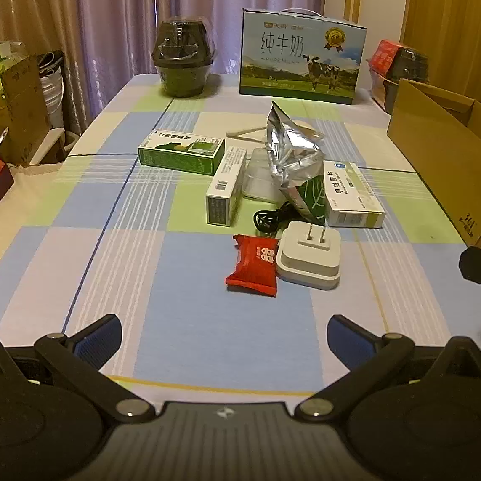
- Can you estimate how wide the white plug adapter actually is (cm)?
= 6.1
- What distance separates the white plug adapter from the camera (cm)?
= 27.9
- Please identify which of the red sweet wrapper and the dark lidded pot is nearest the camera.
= red sweet wrapper
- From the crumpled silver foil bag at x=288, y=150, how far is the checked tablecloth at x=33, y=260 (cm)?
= 31.5
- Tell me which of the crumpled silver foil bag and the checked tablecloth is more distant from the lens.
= crumpled silver foil bag
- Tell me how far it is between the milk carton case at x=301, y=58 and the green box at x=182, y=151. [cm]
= 39.4
